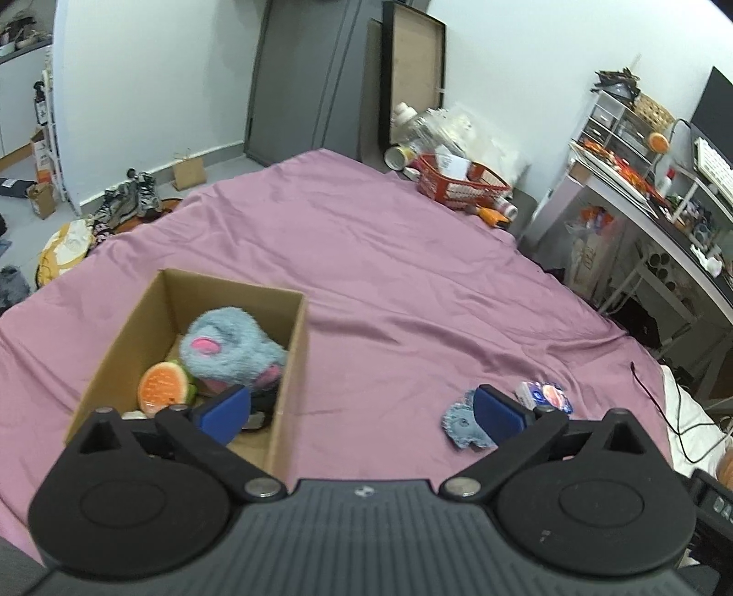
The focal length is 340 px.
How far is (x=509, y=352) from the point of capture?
1.284 ft

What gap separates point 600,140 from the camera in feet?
2.073

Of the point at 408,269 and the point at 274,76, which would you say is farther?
the point at 274,76

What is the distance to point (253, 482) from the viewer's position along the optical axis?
0.060m

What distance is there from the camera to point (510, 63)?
2.499 ft

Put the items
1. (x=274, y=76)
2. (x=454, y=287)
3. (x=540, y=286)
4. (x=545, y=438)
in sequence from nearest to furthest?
(x=545, y=438) < (x=454, y=287) < (x=540, y=286) < (x=274, y=76)

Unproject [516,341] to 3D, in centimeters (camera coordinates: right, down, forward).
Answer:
(20.1, 4.6, 41.8)

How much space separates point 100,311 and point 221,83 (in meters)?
1.332

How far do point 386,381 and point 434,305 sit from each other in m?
0.149

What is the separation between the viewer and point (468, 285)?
1.630ft

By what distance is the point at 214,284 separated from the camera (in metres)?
0.292

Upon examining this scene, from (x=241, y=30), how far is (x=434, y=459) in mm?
1625

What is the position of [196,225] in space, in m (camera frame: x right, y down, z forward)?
(-0.243, -0.118, 0.450)

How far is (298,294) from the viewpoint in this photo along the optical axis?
0.294 meters

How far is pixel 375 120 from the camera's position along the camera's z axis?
29.71 inches

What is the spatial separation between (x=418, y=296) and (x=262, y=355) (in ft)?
0.823

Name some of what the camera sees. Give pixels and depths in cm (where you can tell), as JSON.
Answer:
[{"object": "orange burger-like toy", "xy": [161, 383], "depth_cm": 26.0}, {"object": "open cardboard box", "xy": [293, 348], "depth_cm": 24.9}, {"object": "cluttered desk", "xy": [651, 192]}, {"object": "red basket", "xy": [461, 186], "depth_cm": 66.3}, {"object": "pack", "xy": [543, 396], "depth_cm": 35.4}, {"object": "fluffy blue plush", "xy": [229, 348], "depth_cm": 27.7}]

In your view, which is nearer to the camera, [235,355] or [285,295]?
[235,355]
